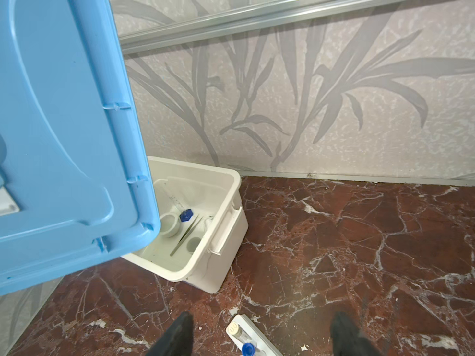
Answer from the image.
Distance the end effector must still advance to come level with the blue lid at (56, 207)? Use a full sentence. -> The axial distance from the jaws to the blue lid at (56, 207) is 12.4 centimeters.
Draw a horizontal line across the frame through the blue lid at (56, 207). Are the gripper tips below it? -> Yes.
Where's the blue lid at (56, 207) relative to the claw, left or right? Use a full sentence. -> To reach the blue lid at (56, 207), the hand has to go left.
